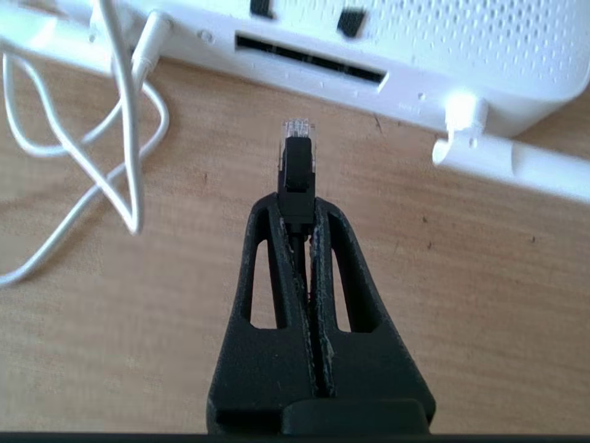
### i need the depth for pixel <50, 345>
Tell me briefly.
Roughly 139 millimetres.

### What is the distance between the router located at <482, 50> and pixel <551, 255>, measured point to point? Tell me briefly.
Roughly 84 millimetres in a straight line.

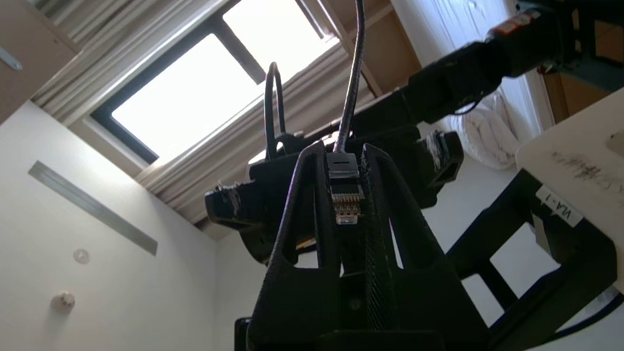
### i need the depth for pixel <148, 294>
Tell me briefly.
Roughly 2550 millimetres.

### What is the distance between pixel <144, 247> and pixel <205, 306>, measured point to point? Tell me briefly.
Roughly 693 millimetres in a straight line.

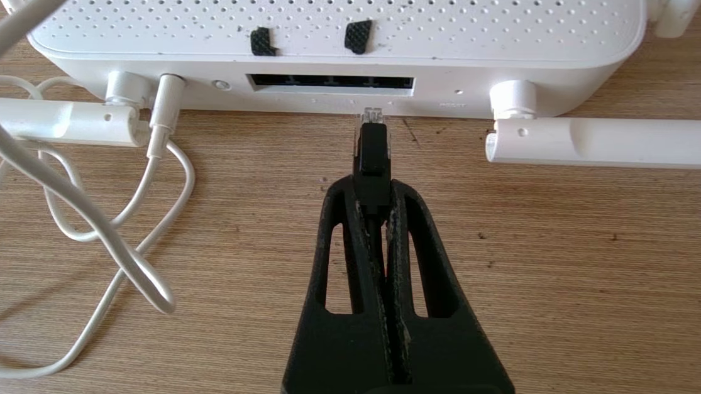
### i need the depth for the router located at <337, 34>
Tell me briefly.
Roughly 125 millimetres.

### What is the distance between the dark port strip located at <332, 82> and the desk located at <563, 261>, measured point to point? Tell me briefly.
Roughly 101 millimetres in a straight line.

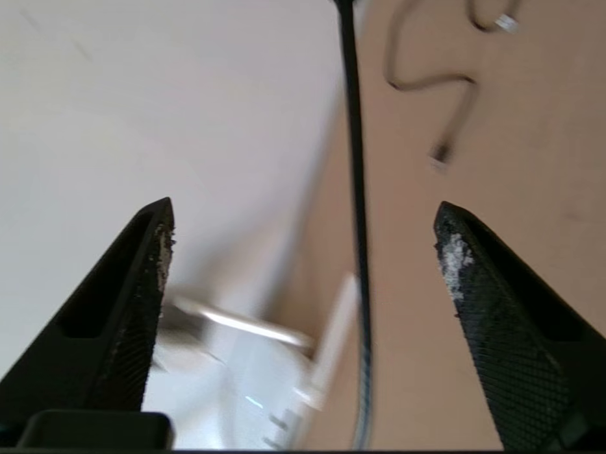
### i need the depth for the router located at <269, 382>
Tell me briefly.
Roughly 519 millimetres.

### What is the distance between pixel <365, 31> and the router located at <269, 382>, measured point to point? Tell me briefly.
Roughly 473 millimetres in a straight line.

